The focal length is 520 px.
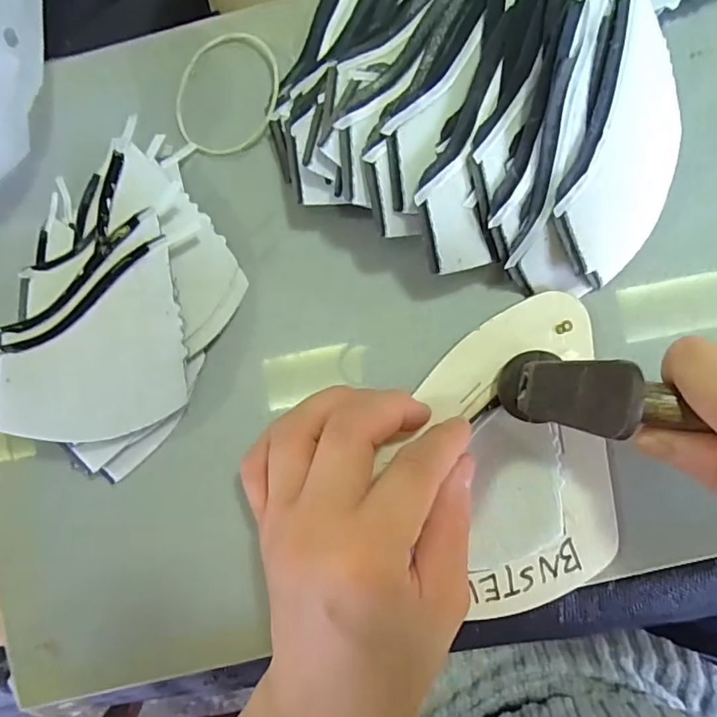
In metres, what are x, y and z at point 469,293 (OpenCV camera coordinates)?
(0.050, -0.029, 0.234)

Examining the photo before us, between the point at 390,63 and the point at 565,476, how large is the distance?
0.600ft

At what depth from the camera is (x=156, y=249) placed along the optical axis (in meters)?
0.213

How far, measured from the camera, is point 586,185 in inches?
7.83

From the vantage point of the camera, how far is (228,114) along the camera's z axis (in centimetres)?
24.2

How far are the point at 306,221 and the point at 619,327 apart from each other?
146mm

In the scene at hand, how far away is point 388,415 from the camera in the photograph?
19.7cm

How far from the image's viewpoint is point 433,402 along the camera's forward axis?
227 millimetres

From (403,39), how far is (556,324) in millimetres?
131

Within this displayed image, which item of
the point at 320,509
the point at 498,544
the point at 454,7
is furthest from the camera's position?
the point at 498,544

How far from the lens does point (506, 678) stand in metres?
0.312

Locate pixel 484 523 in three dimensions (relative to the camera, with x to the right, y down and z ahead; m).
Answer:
(0.054, 0.071, 0.225)

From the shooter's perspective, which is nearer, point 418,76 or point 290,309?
point 418,76

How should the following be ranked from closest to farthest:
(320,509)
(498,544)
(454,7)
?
(320,509)
(454,7)
(498,544)

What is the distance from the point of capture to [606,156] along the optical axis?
19.7cm

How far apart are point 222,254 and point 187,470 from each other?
0.323ft

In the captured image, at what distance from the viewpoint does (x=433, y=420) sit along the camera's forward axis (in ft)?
0.736

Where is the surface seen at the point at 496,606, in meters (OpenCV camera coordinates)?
(0.059, 0.106, 0.223)

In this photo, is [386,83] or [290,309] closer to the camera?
[386,83]

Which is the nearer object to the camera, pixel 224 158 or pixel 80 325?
pixel 80 325

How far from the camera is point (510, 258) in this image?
0.704 ft

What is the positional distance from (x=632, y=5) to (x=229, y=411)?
0.717ft

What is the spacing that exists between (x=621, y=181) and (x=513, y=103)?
0.054 m
